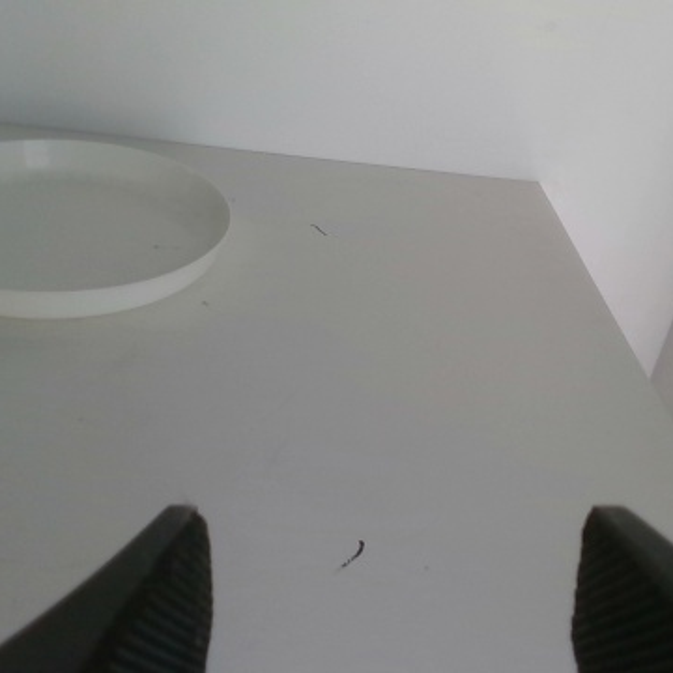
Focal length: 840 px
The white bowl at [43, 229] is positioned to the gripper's left.
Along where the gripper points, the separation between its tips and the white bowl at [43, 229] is 37.2 centimetres.
